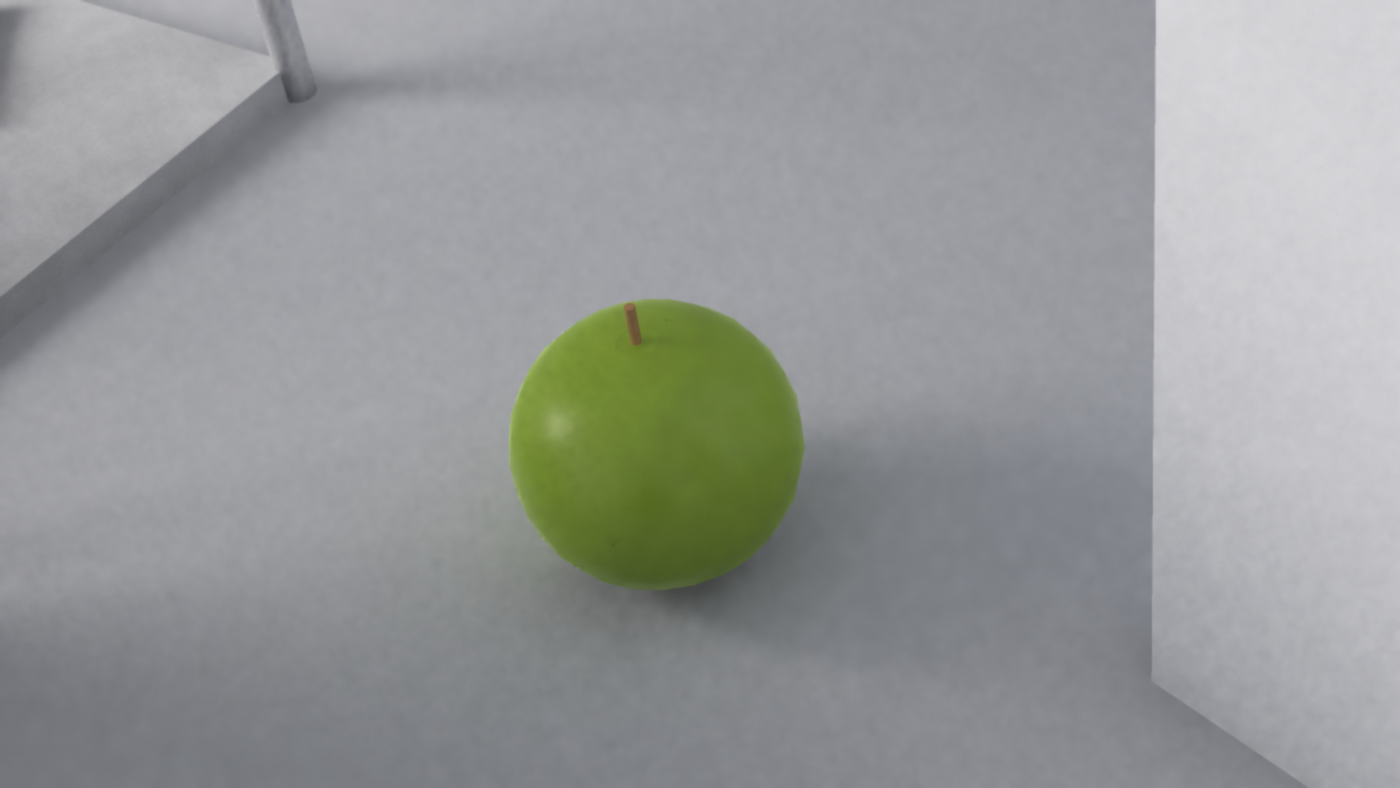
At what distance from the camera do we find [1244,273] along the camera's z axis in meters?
0.39

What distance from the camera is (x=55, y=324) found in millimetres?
627

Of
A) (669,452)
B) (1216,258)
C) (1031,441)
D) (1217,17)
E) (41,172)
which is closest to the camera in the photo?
(1217,17)

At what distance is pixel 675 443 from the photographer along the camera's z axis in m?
0.48

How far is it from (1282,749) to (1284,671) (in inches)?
0.93

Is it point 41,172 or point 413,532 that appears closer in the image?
point 413,532

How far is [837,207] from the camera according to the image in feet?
2.04

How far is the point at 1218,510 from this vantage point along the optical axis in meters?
0.43

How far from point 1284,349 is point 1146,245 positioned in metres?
0.20

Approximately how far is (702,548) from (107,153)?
27.2cm

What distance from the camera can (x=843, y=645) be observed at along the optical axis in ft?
1.65

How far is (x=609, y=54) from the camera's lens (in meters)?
0.69

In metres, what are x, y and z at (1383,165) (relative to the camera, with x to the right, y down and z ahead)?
(0.106, -0.036, 0.349)

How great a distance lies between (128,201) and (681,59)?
0.559ft

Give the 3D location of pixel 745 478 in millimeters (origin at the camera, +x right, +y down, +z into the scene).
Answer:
(10, 18, 487)

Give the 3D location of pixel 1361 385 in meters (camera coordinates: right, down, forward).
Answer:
(0.112, -0.001, 0.380)

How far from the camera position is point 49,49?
717 millimetres

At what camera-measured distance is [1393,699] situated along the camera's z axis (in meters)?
0.42

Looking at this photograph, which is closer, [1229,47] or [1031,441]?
[1229,47]

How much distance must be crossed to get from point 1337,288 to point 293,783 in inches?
9.91

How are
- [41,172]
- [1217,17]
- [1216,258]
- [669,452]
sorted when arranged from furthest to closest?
1. [41,172]
2. [669,452]
3. [1216,258]
4. [1217,17]

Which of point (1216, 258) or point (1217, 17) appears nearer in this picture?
point (1217, 17)

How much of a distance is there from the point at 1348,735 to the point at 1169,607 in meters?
0.04
